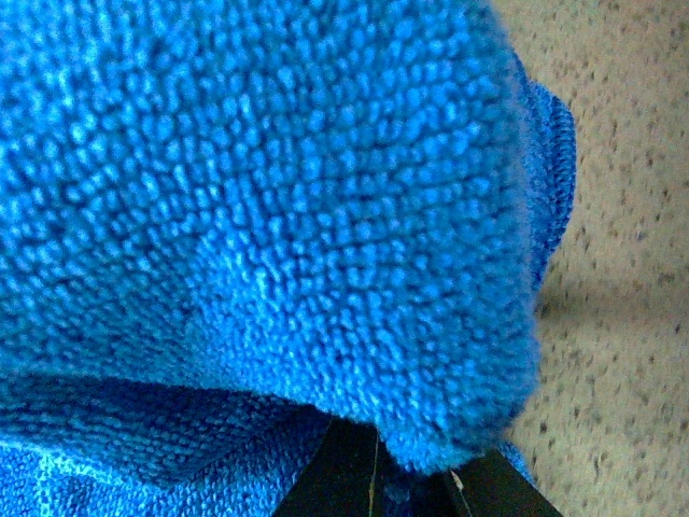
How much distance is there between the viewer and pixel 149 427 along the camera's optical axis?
71mm

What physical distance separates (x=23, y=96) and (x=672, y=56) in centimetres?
16.6

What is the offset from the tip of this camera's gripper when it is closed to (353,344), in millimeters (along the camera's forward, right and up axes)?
(-42, -7, 12)

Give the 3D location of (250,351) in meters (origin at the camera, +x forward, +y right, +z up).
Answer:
(0.063, -0.014, -0.013)

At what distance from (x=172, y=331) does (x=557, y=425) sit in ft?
0.359

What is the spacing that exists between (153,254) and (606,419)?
0.126 metres

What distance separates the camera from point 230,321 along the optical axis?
61 millimetres

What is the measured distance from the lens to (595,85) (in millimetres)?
131

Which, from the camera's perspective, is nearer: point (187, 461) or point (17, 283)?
point (17, 283)

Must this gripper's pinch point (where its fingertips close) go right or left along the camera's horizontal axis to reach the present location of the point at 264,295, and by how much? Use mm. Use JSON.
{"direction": "left", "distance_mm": 19}

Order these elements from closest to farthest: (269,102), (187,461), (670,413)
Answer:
1. (269,102)
2. (187,461)
3. (670,413)

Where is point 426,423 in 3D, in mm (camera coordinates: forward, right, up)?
(59, 11, -22)

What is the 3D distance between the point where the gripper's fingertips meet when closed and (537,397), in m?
0.054

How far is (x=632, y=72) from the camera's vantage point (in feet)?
0.428

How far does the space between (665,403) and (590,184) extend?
66 millimetres

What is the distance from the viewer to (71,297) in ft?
0.187

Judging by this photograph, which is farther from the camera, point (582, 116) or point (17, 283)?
point (582, 116)

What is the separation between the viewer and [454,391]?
58mm

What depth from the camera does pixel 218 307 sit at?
2.37 inches

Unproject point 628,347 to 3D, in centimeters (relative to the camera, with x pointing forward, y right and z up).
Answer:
(12.2, 8.1, -2.4)

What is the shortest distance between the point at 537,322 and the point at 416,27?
0.318ft

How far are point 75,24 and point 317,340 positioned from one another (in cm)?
5.1

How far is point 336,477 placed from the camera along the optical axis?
0.203ft

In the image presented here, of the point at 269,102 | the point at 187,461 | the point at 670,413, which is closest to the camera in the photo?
the point at 269,102

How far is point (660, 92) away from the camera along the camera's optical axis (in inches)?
5.09

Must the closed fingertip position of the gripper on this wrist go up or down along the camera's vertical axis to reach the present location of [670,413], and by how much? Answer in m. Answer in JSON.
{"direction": "down", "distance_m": 0.019}

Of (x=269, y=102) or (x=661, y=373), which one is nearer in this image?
(x=269, y=102)
